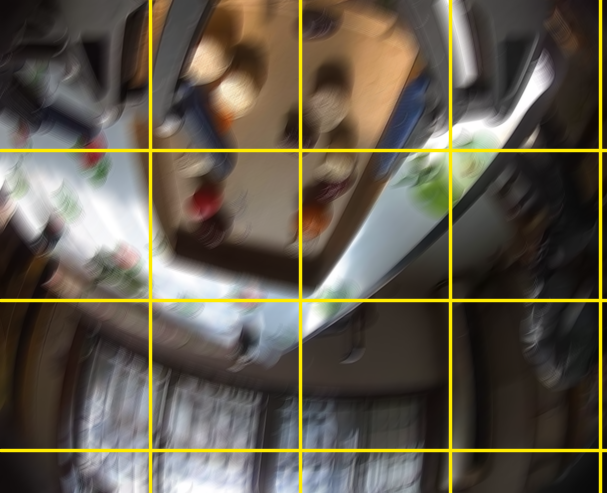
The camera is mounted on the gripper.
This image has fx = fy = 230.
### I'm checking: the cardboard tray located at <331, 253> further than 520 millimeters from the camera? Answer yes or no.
No

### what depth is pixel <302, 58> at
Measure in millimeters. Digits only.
129

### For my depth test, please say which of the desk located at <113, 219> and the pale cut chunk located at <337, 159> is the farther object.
desk

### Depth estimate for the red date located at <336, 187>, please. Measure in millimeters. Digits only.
192

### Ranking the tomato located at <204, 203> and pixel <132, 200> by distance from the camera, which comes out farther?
pixel <132, 200>

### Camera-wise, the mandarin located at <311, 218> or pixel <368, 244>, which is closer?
mandarin located at <311, 218>

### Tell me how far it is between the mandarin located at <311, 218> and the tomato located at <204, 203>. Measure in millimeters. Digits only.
106

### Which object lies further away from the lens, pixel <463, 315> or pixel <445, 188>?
pixel <463, 315>

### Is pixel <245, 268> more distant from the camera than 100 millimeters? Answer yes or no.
Yes

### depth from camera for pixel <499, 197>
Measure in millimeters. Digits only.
857

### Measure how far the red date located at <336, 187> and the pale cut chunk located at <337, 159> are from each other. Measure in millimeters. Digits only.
30

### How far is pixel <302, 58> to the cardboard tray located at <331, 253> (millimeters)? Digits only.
199

